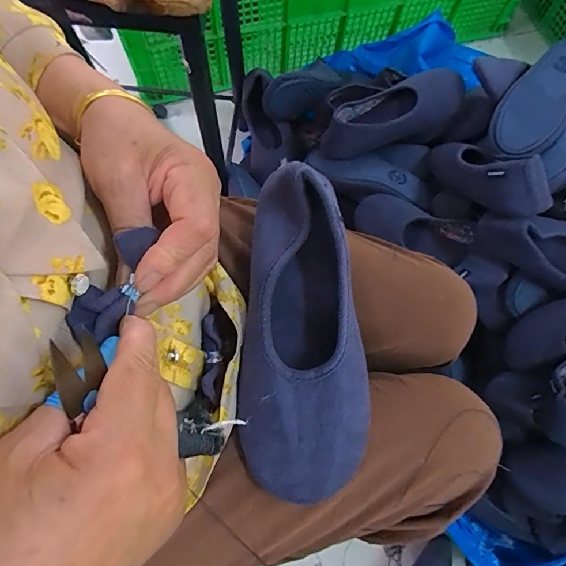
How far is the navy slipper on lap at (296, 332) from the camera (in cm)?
30.0
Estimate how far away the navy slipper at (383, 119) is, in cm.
71.6
